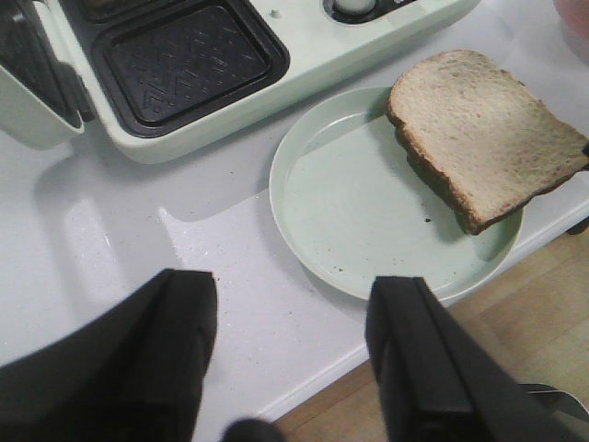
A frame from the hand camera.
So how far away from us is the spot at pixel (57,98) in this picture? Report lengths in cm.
28.1 cm

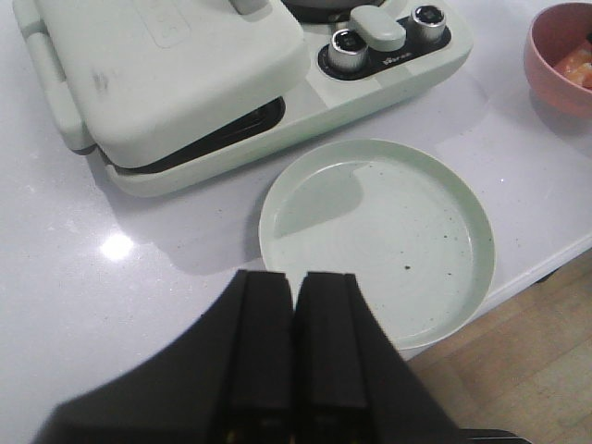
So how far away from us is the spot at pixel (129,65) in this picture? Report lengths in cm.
31.8 cm

